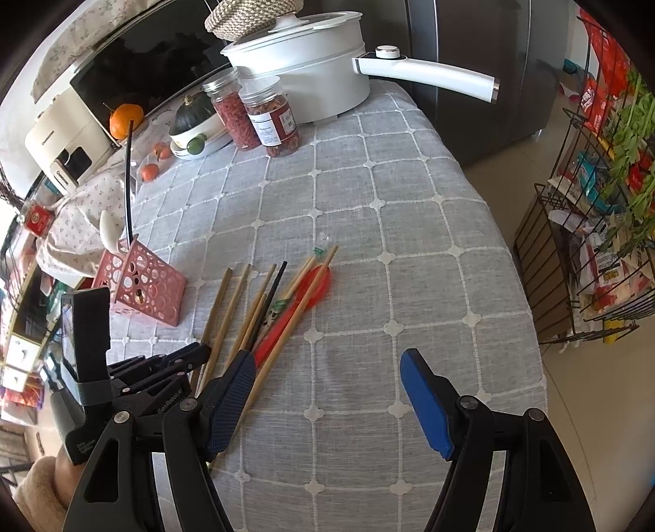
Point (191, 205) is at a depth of 13 inches.
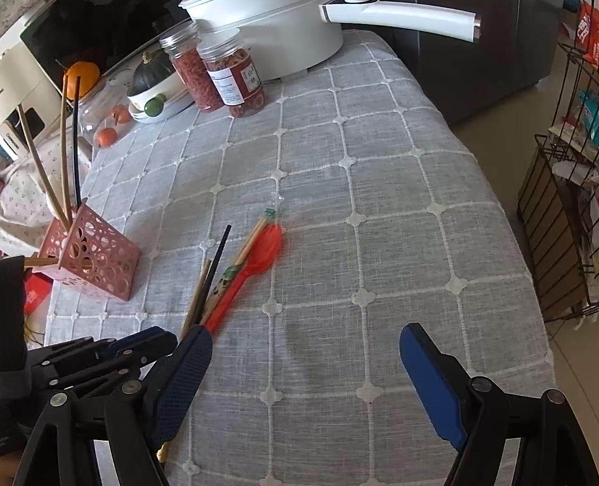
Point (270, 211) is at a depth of 10 inches.
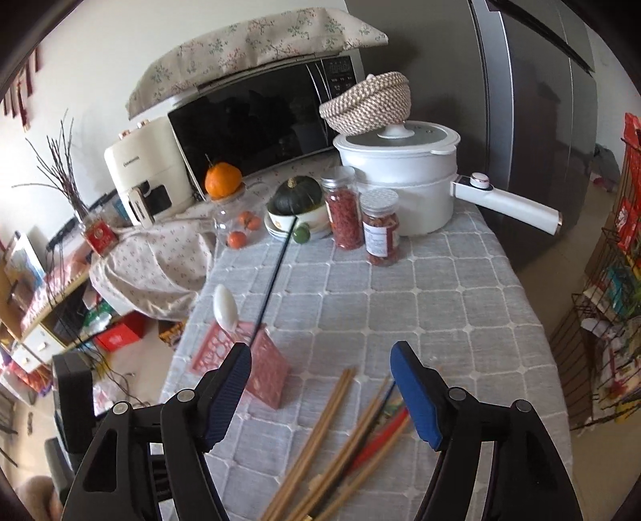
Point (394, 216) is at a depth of 14 inches.
